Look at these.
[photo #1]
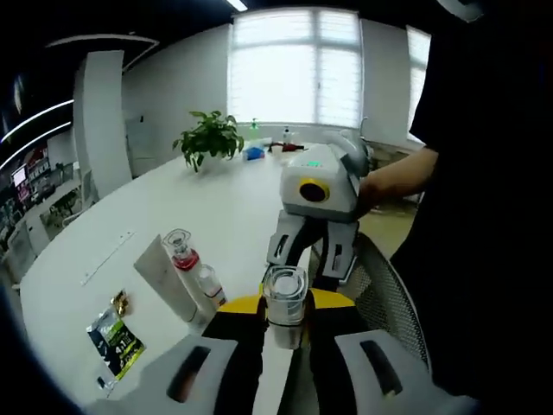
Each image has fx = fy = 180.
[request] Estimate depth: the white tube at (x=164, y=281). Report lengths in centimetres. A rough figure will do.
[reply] 19
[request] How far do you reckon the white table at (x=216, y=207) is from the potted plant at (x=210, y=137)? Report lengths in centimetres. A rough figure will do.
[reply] 43
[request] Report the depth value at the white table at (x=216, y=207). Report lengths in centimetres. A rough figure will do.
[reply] 63
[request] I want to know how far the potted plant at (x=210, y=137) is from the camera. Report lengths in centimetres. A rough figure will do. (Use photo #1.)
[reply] 84
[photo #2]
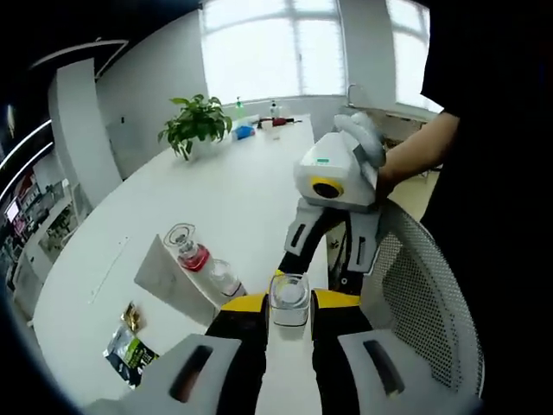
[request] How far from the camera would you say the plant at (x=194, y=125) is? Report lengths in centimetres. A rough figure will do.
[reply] 74
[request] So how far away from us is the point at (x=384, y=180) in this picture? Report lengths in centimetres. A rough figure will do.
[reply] 20
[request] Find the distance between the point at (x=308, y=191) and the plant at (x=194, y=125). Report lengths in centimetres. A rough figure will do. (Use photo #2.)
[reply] 81
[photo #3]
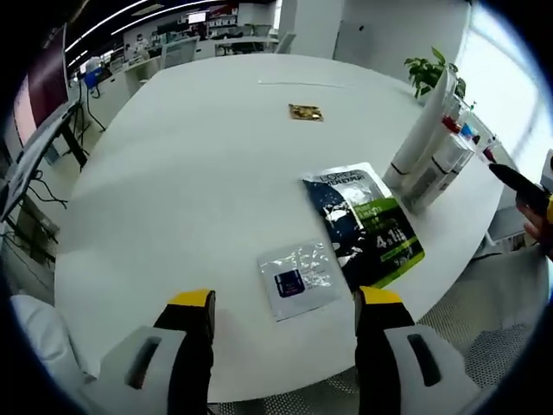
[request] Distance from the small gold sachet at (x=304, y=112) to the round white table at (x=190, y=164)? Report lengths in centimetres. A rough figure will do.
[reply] 23
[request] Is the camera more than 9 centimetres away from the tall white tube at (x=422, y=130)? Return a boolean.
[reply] True
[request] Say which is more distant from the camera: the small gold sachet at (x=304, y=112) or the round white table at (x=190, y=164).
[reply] small gold sachet
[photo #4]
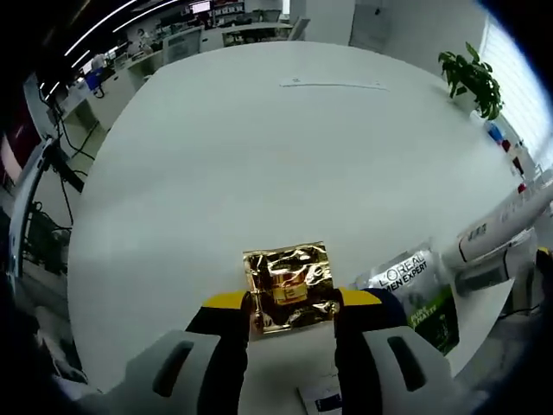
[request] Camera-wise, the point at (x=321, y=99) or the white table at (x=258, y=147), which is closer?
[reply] white table at (x=258, y=147)
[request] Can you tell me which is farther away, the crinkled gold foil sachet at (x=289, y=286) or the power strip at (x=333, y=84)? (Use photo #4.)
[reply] power strip
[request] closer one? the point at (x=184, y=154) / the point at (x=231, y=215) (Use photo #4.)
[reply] point at (x=231, y=215)
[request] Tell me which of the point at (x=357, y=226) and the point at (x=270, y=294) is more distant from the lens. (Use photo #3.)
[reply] point at (x=357, y=226)
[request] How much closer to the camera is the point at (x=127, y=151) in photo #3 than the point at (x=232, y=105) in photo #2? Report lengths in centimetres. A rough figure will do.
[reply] 180
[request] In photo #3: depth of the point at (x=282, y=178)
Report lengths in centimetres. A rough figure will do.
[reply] 22
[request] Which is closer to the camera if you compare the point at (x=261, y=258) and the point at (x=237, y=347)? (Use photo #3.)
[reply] point at (x=237, y=347)
